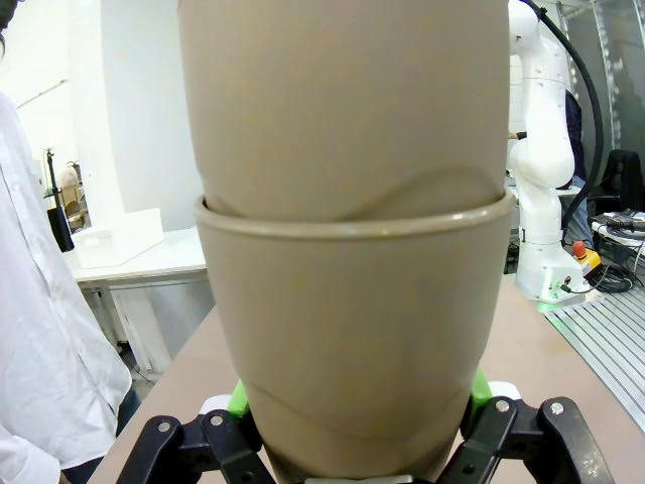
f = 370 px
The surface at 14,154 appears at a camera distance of 40.1 centimetres.
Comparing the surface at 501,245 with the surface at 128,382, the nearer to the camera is the surface at 501,245.
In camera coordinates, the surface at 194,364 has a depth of 51.9 centimetres.
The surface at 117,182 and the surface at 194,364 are 165.1 centimetres apart.
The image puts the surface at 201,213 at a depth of 7.0 centimetres.
